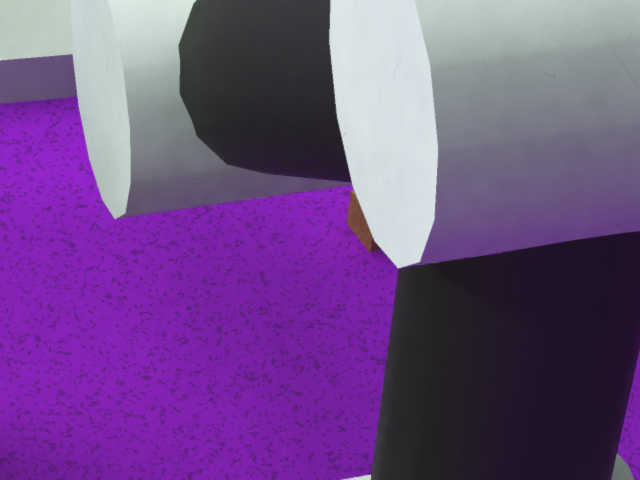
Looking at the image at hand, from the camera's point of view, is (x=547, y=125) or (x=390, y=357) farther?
(x=390, y=357)

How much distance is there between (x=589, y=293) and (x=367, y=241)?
0.501m

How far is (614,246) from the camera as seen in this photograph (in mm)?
781

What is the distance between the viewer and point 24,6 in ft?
4.526

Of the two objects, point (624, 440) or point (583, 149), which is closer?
point (583, 149)

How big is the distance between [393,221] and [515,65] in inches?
2.61

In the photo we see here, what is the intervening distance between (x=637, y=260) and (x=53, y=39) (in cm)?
61.7

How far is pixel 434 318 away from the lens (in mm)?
812

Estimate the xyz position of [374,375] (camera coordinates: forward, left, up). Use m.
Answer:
(1.241, -0.023, -0.058)

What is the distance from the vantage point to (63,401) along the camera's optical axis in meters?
1.216

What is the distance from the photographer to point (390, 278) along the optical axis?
128.1cm

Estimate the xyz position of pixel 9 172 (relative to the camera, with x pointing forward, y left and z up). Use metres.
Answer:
(1.307, 0.139, 0.030)

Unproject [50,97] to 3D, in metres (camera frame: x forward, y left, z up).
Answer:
(1.341, 0.124, 0.065)

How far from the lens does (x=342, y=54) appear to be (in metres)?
0.797

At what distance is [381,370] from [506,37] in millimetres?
527

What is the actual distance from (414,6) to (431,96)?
2.3cm

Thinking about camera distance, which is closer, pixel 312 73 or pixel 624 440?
pixel 312 73

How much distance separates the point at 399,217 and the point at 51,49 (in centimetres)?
61.8

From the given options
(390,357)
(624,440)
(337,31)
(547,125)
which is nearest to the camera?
(547,125)

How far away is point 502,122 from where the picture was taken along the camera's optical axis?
2.388 ft

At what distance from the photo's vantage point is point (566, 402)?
0.821m

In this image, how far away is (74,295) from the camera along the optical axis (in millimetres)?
1258

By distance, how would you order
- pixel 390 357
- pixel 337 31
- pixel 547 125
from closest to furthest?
pixel 547 125, pixel 337 31, pixel 390 357
